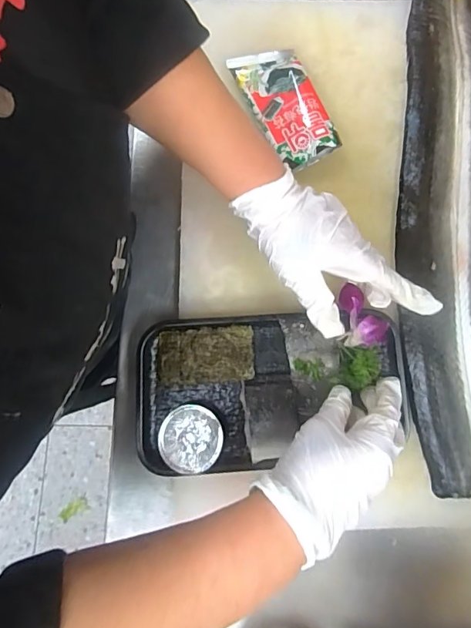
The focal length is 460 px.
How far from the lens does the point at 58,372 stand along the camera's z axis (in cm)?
25.7

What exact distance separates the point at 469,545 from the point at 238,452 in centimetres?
23.2

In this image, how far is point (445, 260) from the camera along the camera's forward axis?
42.5 cm

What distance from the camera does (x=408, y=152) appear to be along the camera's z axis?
43.0 cm

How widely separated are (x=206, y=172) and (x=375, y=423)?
0.742ft

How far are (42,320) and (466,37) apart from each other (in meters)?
0.490

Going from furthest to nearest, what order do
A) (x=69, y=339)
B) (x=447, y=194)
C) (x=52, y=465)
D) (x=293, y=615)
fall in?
(x=52, y=465)
(x=293, y=615)
(x=447, y=194)
(x=69, y=339)

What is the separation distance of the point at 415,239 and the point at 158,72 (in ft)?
0.935

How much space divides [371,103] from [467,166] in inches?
4.77

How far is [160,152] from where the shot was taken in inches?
18.51

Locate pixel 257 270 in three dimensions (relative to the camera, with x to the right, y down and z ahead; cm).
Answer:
(2.4, -5.0, 45.6)

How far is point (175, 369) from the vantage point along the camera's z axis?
0.435 meters

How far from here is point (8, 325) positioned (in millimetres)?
206

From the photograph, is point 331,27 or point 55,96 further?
point 331,27

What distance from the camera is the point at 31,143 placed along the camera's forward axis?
8.08 inches

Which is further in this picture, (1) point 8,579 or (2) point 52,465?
(2) point 52,465

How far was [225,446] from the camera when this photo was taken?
44.2 cm

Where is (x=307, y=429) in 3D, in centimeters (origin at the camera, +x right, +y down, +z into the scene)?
(5.7, 8.0, 36.1)

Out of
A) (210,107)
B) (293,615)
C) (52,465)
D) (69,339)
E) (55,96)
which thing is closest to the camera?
(55,96)

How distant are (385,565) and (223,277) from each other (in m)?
0.313

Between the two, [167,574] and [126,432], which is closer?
[167,574]

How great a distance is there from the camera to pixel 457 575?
0.462 m

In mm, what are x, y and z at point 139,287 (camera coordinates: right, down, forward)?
(-95, -35, 481)
